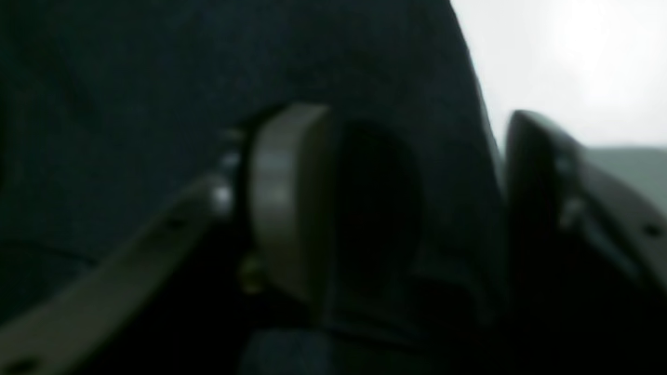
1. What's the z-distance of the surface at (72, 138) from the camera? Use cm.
16.8
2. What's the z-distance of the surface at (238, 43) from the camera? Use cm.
13.8
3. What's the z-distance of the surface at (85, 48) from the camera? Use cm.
16.1
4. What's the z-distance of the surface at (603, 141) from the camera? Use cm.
10.2
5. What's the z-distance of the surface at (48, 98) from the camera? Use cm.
17.1
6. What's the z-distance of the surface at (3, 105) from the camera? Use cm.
18.0
